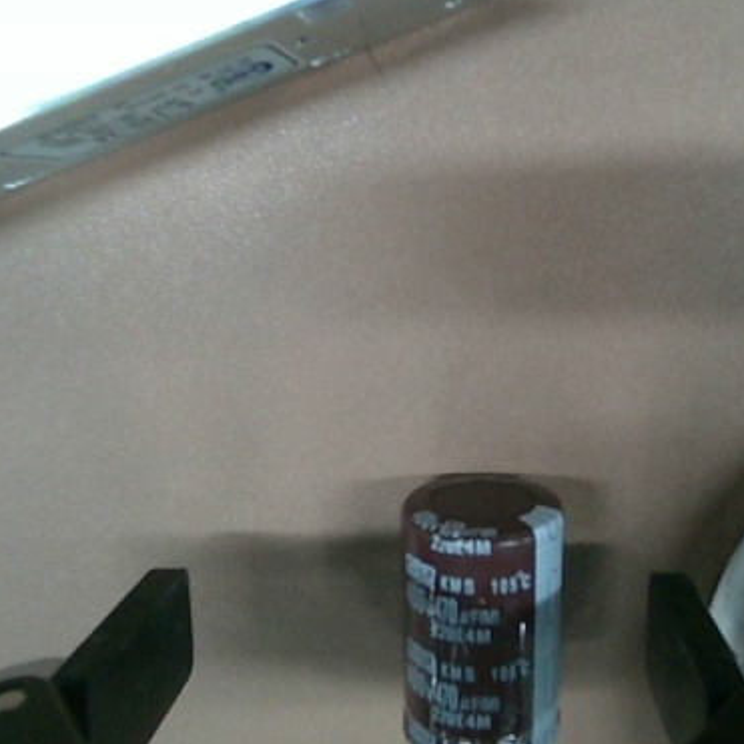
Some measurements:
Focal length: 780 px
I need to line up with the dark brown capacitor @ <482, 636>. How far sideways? Right: 1.3 centimeters.
